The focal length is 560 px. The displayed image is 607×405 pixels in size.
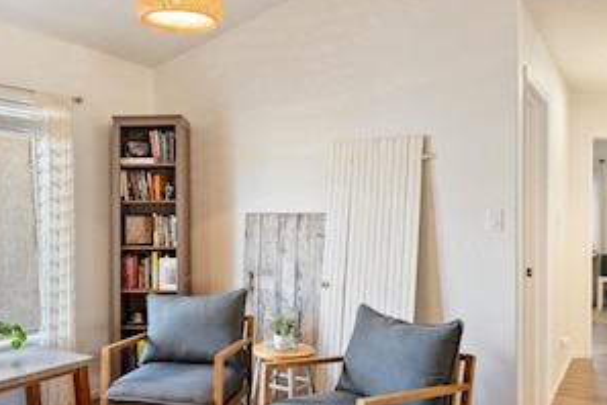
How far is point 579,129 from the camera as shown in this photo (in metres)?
5.60

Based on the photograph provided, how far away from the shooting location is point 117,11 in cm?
347

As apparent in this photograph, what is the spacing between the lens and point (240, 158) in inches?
160

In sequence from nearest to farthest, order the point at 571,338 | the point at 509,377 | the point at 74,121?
the point at 509,377
the point at 74,121
the point at 571,338

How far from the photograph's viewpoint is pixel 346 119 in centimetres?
362

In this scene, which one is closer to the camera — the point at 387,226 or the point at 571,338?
the point at 387,226

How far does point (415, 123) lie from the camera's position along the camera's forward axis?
3.38 meters

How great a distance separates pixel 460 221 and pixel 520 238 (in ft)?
1.01

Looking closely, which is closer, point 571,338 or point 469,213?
point 469,213

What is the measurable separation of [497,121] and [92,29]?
2.59m

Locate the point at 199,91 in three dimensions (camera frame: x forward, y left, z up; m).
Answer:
(4.25, 0.82, 0.85)

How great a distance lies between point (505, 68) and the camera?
313 cm

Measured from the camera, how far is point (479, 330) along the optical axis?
317cm

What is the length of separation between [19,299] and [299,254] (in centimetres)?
188

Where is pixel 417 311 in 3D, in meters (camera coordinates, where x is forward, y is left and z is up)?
(3.35, -0.65, -0.65)

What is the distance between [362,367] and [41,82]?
107 inches

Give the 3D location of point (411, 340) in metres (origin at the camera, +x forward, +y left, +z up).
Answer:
(2.57, -0.47, -0.62)

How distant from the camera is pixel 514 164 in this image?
309 centimetres

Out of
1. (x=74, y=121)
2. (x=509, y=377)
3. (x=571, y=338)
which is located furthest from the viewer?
(x=571, y=338)

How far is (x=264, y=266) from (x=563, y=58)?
105 inches

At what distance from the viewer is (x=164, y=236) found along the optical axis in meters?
3.96

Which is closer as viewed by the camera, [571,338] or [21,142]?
[21,142]

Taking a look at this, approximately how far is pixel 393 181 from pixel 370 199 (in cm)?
18
